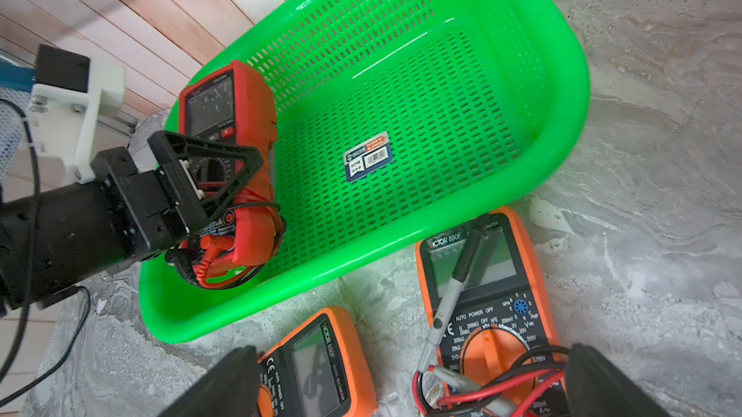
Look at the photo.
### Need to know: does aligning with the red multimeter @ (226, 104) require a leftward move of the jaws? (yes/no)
yes

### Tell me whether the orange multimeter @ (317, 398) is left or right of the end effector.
left

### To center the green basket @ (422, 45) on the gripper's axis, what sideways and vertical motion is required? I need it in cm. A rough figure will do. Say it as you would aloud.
one centimetre right and four centimetres up

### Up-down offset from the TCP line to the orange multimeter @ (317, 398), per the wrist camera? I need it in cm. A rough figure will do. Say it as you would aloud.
sixteen centimetres down

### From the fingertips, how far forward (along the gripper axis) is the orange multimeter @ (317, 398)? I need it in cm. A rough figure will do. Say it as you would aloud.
nine centimetres

